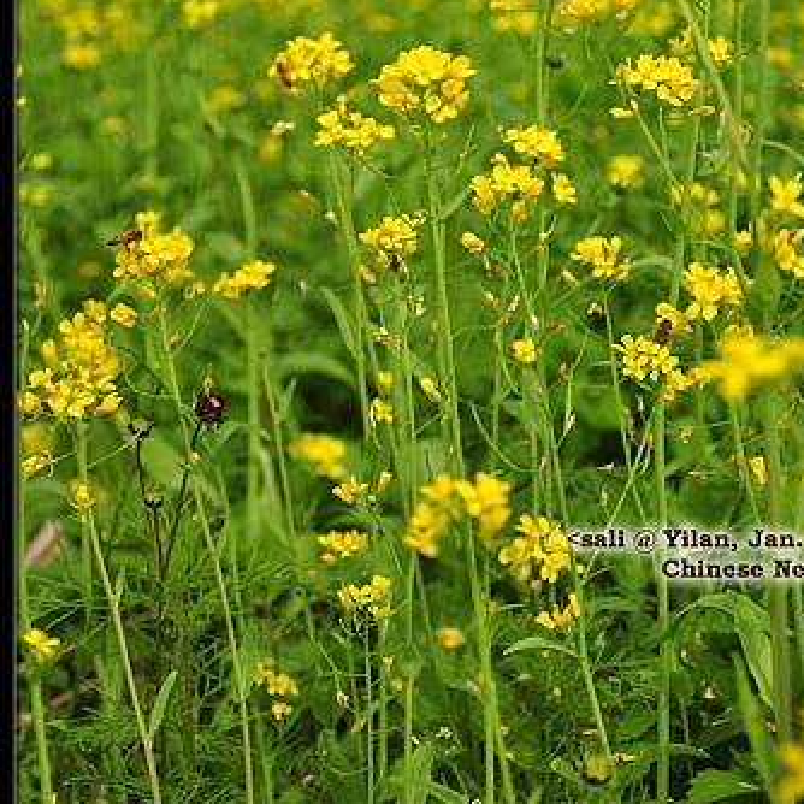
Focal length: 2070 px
distance camera to the green leaf located at (754, 728) (cm) ... 105
